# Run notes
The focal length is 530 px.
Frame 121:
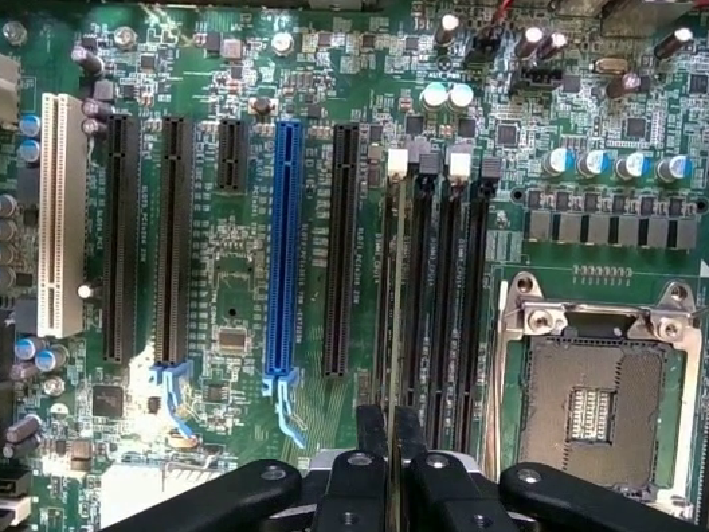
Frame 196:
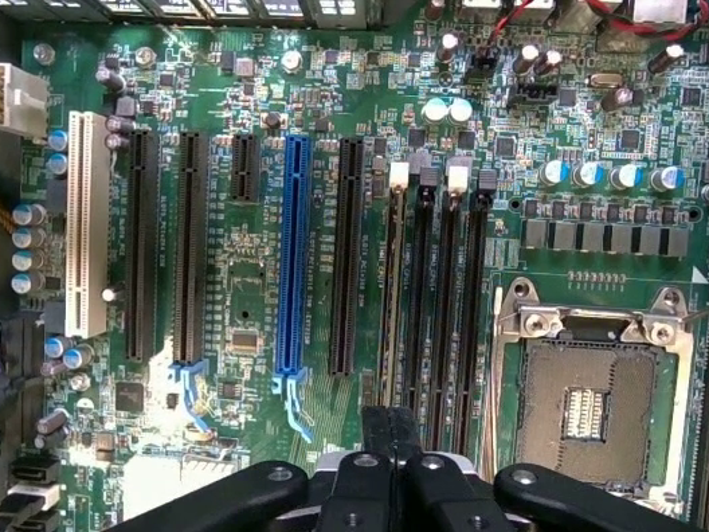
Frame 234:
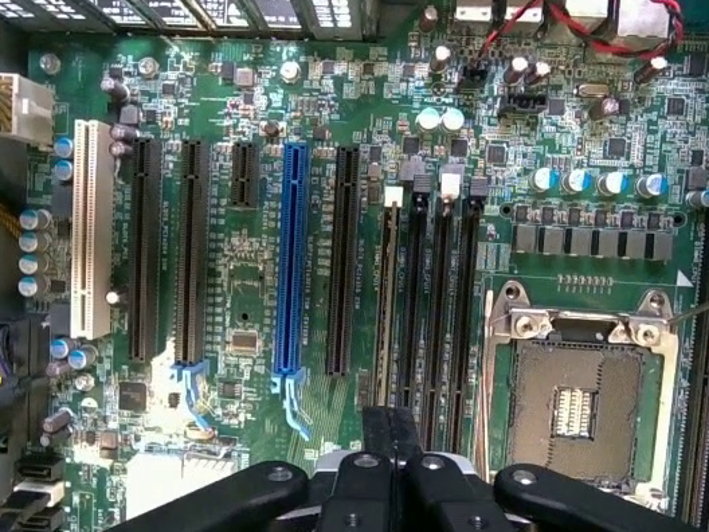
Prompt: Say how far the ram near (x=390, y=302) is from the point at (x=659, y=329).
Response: 105 millimetres

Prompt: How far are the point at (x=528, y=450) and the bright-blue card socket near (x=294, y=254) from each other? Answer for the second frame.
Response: 119 millimetres

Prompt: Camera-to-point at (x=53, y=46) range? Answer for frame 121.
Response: 192 millimetres

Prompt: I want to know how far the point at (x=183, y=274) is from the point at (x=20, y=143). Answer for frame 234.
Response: 87 millimetres

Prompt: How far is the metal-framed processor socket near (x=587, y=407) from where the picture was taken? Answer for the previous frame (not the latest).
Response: 204 millimetres

